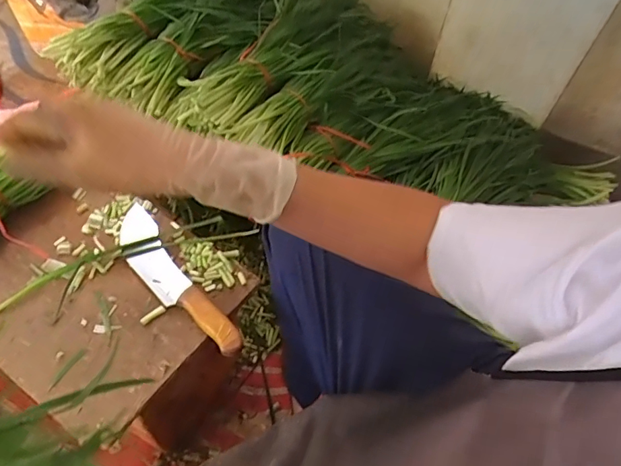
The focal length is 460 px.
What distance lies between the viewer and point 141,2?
860 mm

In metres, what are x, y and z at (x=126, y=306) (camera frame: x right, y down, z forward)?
(-0.255, 0.103, 0.645)

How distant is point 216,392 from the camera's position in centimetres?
92.5

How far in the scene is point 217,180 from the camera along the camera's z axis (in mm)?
323

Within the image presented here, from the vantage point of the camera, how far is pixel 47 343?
0.606 metres

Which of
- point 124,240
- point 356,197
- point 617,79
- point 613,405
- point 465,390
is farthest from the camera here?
point 617,79

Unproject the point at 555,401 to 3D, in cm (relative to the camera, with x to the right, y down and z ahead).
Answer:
(12.8, 8.8, 24.2)

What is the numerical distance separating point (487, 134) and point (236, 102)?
513 mm

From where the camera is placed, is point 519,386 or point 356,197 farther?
point 356,197

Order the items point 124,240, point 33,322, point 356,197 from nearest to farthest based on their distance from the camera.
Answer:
1. point 356,197
2. point 33,322
3. point 124,240

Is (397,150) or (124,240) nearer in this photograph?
(124,240)

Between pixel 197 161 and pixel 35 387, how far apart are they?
0.432m

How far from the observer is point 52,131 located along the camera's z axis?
30.2 cm

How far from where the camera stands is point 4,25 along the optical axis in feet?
5.158

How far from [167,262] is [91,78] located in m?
0.384

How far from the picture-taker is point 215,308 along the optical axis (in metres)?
0.638

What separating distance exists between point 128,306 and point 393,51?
802mm

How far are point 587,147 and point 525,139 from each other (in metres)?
0.234

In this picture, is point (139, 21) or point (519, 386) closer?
point (519, 386)

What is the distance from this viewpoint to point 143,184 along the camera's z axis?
1.032ft

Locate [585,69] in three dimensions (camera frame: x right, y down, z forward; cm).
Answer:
(55.0, -32.8, 92.7)

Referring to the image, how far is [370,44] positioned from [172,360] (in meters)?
0.716

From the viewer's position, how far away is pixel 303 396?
77.8 cm
